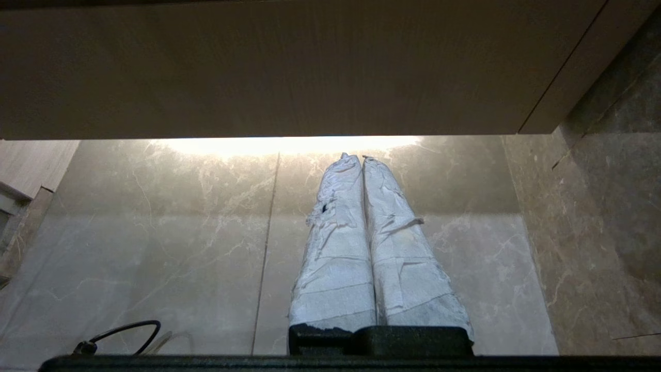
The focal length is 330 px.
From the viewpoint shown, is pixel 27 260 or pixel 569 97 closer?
pixel 569 97

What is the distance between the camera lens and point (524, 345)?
63.0 cm

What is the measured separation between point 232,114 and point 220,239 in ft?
1.159

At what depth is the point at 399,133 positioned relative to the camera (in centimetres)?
60.1

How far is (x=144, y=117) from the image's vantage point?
546 millimetres

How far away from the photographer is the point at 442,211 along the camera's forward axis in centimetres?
77.5

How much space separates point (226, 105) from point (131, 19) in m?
0.171

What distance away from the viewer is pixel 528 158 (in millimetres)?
724

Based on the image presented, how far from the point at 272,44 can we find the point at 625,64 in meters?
0.479

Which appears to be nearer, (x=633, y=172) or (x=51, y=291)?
(x=633, y=172)

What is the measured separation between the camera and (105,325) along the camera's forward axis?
2.310ft

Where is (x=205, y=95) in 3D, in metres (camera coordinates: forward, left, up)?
(0.503, 0.191, 0.138)

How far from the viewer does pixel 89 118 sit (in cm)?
54.4

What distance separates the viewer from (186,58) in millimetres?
439

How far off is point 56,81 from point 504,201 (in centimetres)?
87.1

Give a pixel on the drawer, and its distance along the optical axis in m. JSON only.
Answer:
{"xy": [284, 66], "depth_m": 0.456}

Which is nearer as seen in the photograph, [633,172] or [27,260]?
[633,172]

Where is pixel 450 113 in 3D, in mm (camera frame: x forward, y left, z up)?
(551, -197, 122)
